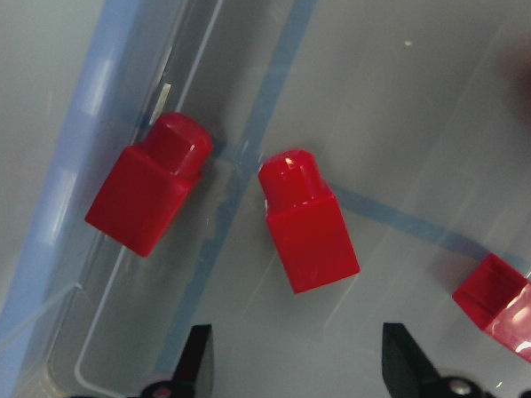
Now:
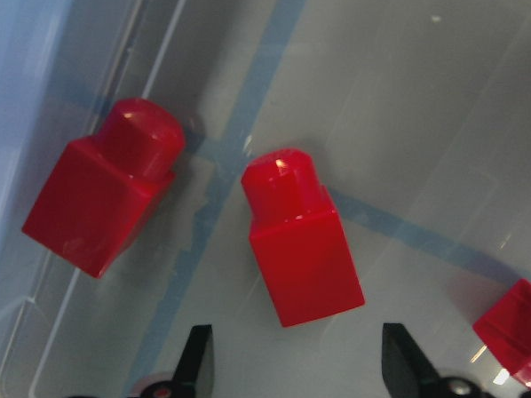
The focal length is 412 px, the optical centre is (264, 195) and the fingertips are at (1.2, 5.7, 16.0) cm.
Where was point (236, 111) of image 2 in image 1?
[251, 121]
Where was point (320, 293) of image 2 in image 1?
[325, 264]
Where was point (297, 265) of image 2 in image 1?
[305, 241]
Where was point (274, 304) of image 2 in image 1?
[288, 273]
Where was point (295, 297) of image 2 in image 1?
[304, 267]
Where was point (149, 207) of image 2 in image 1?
[185, 199]
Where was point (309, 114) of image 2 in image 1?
[310, 122]
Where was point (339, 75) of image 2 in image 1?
[334, 90]
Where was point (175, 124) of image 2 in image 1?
[204, 132]
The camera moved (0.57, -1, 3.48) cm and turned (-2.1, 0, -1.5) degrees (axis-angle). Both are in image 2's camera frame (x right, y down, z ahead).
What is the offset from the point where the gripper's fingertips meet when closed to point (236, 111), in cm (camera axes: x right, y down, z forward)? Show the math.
Match in image 1: (251, 121)
Lens distortion: small
With the camera's turn undone = (251, 121) rotated by (2.1, 0, 1.5) degrees = (253, 105)
Disparity in x = 253 − 236 = 17 px
Pixels from centre = 253 − 264 = -11 px
Depth = (focal length × move right − pixels from centre × move ahead) / disparity = (412 × 0.57 − (-11) × 3.48) / 17 = (234.84 − (-38.28)) / 17 = 273.12 / 17 = 16.1 cm
Right of the camera = (x − centre x) × depth / focal length = (236 − 264) × 16.1 / 412 = -1.1 cm
Down from the camera = (y − centre y) × depth / focal length = (111 − 195) × 16.1 / 412 = -3.3 cm
Offset = (right, down, depth) − fingertips = (-1.1, -3.3, 16.1) − (1.2, 5.7, 16.0) = (-2.3, -9.0, 0.1) cm
Would closing now pinch that exact spot? no
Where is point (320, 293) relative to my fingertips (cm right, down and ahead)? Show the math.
Match in image 1: (325, 264)
Lens distortion: small
With the camera's turn undone = (325, 264) rotated by (2.1, 0, 1.5) degrees = (323, 250)
Disparity in y = 250 − 293 = -43 px
Pixels from centre = 250 − 195 = 55 px
Depth = (focal length × move down − pixels from centre × move ahead) / disparity = (412 × (-1) − 55 × 3.48) / (-43) = (-412 − 191.4) / (-43) = -603.4 / (-43) = 14.0 cm
Right of the camera = (x − centre x) × depth / focal length = (320 − 264) × 14.0 / 412 = 1.9 cm
Down from the camera = (y − centre y) × depth / focal length = (293 − 195) × 14.0 / 412 = 3.3 cm
Offset = (right, down, depth) − fingertips = (1.9, 3.3, 14.0) − (1.2, 5.7, 16.0) = (0.7, -2.4, -2.0) cm
Would closing now pinch that exact spot? no
